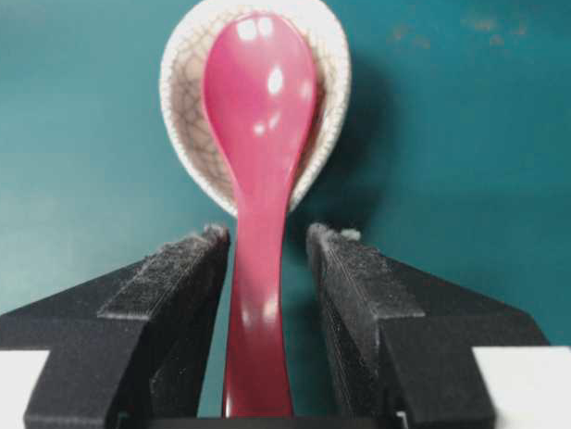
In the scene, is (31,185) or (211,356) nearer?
(211,356)

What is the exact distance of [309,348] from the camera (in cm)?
18.7

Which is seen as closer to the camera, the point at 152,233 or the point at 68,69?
the point at 152,233

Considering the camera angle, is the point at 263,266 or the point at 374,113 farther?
the point at 374,113

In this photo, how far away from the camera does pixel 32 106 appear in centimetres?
24.0

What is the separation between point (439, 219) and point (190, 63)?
10.0cm

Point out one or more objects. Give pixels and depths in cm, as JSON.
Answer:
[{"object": "spoon", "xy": [261, 147], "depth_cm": 19.4}]

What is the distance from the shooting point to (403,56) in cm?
22.5

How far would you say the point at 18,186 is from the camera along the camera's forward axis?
0.226 meters

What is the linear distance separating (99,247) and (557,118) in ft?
0.540

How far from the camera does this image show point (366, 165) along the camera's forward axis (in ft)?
0.687

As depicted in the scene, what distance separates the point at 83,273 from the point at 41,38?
111 millimetres

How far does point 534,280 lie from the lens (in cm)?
18.6

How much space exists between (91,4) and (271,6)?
9.4 cm

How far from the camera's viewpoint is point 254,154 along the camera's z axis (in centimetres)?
19.2

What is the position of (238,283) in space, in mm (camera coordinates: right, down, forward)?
(-13, 20, 171)

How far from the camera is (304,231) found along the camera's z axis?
20.3cm

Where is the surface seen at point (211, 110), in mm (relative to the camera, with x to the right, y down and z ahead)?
(-25, -35, 202)
